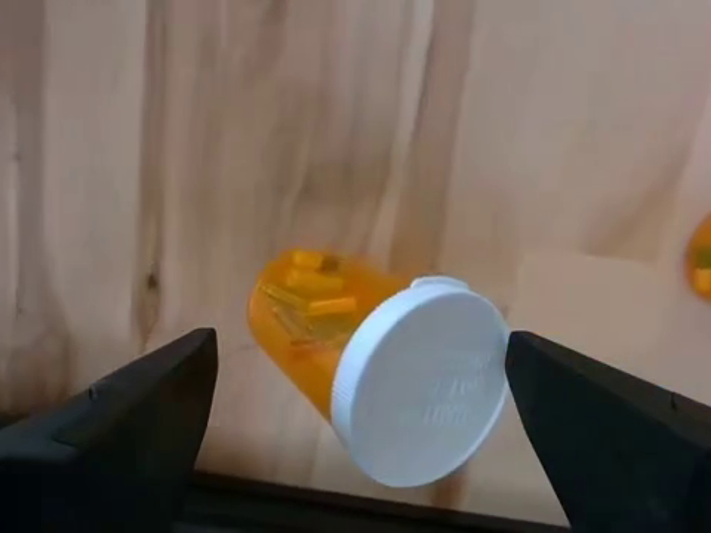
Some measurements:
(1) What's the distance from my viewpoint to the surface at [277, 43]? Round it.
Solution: I'd say 16 cm.
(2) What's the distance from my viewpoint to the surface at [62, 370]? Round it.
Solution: I'd say 18 cm.
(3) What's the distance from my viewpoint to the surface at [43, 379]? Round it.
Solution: I'd say 18 cm.
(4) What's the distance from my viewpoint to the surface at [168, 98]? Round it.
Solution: I'd say 16 cm.
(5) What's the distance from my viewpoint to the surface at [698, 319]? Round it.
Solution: I'd say 18 cm.
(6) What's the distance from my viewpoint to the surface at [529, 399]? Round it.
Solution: I'd say 10 cm.
